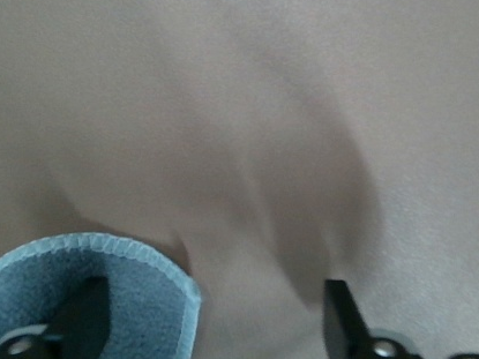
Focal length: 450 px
Q1. need to line the fingers up with the towel located at [156, 298], which way, left or right?
A1. Left, no doubt.

Q2. Camera-to-towel located at [156, 298] range? [millimeters]
A2. Somewhere near 150 millimeters.

